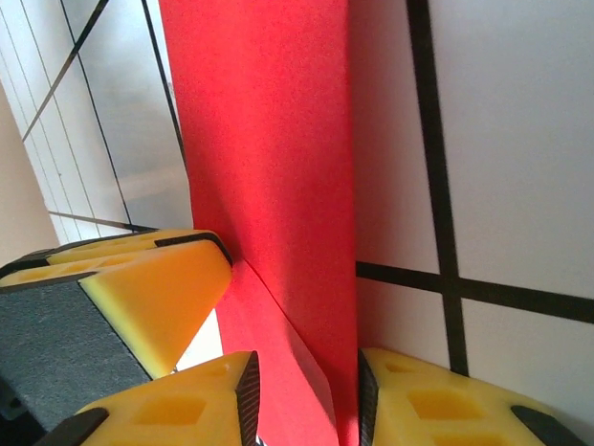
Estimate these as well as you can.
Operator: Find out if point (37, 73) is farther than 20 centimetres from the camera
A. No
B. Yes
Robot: B
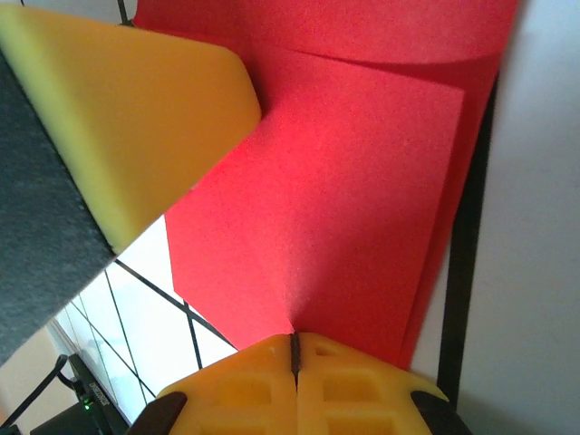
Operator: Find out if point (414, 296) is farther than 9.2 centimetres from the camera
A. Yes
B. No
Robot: B
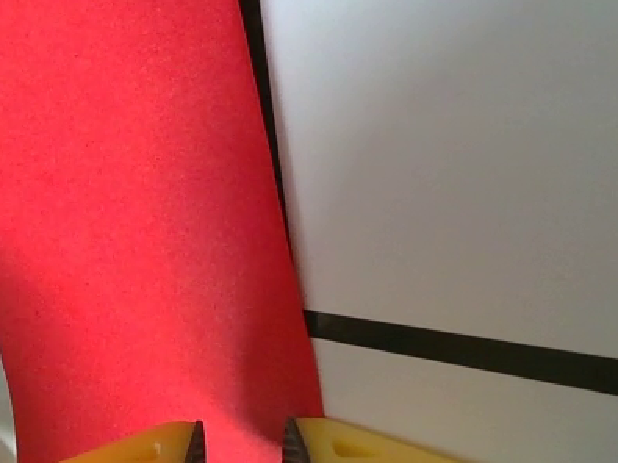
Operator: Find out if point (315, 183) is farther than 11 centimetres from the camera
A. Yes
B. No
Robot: B
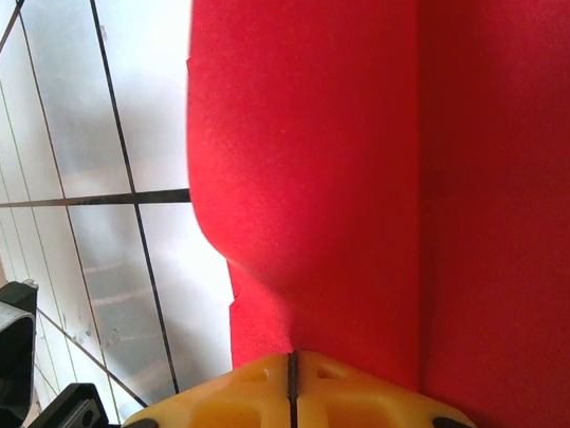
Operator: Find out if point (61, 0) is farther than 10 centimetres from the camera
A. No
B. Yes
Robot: B
